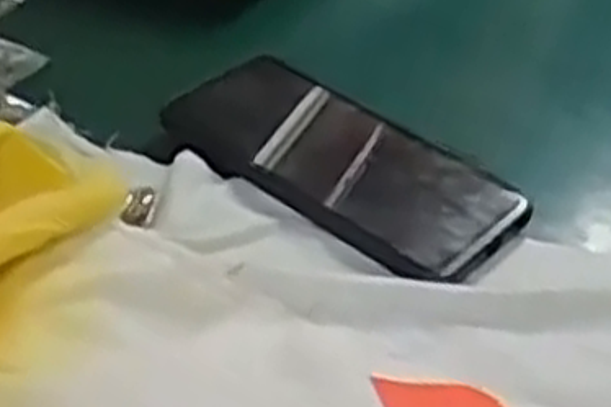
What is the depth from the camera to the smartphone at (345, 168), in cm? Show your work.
Edges: (198, 86), (494, 254)
Actual size parallel to the image plane ≈ 15.5 cm
Size in the image = √((494 − 198)² + (254 − 86)²) = 340 px
Focal length ≈ 1160 px
Distance from the camera = focal length × actual size ÷ size in the image = 1160 × 15.5 ÷ 340 = 52.9 cm
